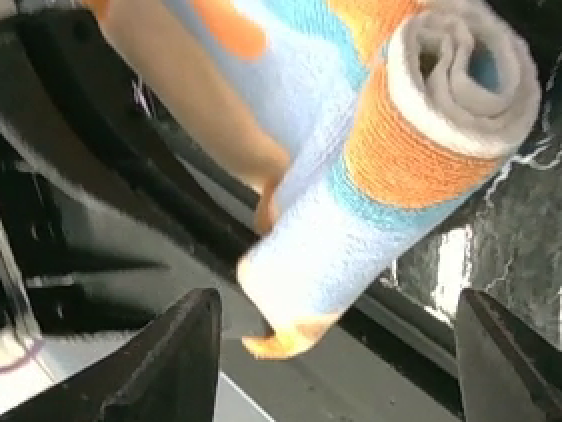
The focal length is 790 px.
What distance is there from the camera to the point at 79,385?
3.89 inches

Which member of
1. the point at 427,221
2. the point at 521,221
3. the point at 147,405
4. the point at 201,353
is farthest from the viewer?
the point at 521,221

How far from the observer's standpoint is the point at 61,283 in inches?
10.18

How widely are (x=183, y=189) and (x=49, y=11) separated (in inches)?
2.84

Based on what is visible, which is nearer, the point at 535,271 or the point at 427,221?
the point at 427,221

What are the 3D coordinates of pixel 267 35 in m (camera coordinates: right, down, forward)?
(-0.004, -0.053, 0.237)

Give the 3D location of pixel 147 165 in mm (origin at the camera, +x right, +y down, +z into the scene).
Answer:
(-43, -15, 258)

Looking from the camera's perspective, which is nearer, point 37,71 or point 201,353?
point 201,353

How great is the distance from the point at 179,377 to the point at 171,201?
145mm

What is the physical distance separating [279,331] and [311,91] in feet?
0.236

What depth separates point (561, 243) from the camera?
0.675 ft

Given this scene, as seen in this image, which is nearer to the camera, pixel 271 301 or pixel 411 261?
pixel 271 301

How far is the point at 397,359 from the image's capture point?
0.309 metres

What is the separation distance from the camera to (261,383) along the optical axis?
42.6cm

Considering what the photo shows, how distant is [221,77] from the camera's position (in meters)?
0.272

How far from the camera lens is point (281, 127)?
0.255 m

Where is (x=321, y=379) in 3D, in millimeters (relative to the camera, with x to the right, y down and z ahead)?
(19, 78, 365)

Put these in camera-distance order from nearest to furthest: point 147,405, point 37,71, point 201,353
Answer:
point 147,405
point 201,353
point 37,71

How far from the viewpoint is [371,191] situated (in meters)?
0.181

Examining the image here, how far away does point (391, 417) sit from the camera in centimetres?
32.9

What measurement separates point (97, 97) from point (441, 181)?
132 mm

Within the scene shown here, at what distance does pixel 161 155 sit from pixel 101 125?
2.1 cm

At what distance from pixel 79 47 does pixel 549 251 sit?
16.1 centimetres
